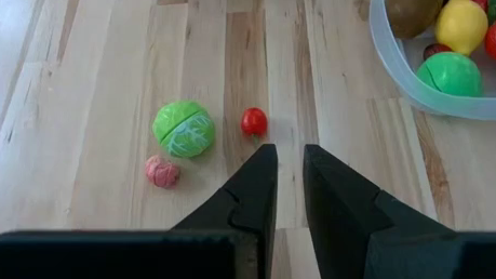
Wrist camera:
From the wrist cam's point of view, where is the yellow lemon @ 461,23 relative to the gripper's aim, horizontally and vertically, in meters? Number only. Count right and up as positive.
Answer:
0.163, 0.016
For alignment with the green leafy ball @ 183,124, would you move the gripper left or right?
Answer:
left
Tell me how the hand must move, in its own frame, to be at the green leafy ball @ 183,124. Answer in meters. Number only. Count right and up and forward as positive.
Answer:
-0.075, -0.057, 0.160
